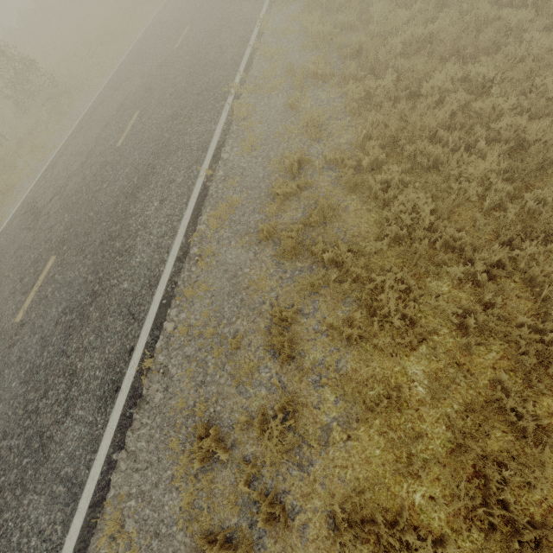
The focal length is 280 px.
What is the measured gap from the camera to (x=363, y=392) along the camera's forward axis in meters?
3.97

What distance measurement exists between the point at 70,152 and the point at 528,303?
526 inches

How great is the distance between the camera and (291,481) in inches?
143

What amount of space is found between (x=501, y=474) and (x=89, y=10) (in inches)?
1226

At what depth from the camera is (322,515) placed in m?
3.40

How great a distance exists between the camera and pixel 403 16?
24.4ft

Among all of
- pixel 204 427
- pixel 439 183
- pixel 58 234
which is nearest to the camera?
pixel 204 427

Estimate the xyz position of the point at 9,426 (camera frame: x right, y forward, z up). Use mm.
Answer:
(-4877, 5059, -2743)

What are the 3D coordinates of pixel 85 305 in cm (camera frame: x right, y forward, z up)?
(-413, 596, -62)

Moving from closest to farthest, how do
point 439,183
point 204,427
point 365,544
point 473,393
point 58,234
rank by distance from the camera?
point 365,544 → point 473,393 → point 204,427 → point 439,183 → point 58,234

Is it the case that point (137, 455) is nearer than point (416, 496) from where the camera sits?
No

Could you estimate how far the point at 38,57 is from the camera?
17.7m

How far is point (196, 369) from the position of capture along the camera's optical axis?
4.76 meters

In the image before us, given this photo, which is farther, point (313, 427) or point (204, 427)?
point (204, 427)

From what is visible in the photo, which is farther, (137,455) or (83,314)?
(83,314)

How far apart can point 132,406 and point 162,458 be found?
1.03 metres

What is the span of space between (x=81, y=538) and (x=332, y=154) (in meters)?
7.78

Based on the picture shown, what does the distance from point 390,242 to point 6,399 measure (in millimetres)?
7851

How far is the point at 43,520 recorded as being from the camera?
416 cm

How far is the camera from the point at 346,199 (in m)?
5.55

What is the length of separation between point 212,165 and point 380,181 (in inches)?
166
